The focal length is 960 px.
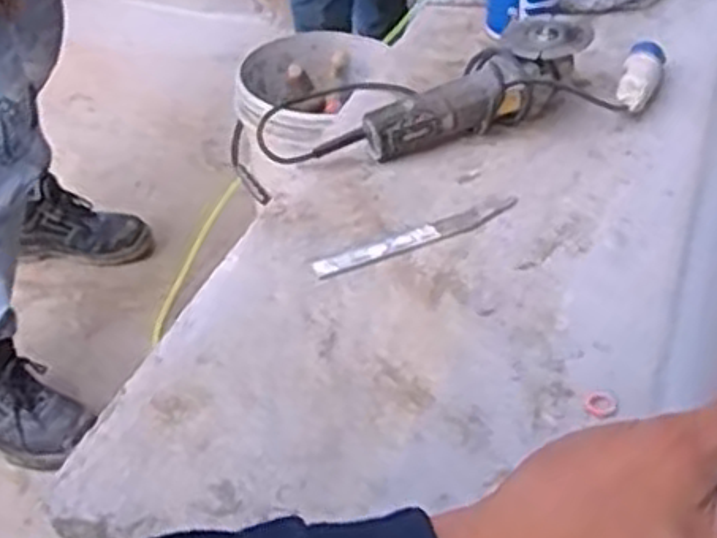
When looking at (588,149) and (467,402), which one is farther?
(588,149)

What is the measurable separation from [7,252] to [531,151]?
2.464 feet

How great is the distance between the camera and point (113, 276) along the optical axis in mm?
1810

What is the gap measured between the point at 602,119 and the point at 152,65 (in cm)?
149.2

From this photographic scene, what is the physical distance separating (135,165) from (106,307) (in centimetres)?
43.1

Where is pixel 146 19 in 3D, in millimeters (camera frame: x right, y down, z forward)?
(-569, -674, 2606)

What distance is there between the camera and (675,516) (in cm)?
28.6

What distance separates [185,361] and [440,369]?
0.224 meters

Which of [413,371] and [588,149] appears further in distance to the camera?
[588,149]

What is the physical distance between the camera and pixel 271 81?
1710 millimetres

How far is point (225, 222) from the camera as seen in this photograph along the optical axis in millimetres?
1929

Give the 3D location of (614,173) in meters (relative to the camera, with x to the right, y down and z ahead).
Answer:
(0.280, -0.105, 1.030)

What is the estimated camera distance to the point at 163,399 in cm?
82.1

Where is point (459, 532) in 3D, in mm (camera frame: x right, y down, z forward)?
(32, 81, 297)

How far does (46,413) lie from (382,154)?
2.278 feet

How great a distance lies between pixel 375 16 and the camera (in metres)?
2.125

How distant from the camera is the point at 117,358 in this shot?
5.546 feet

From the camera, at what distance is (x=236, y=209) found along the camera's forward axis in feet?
6.436

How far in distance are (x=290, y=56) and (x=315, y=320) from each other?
964 millimetres

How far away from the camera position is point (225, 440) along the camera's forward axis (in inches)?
30.65
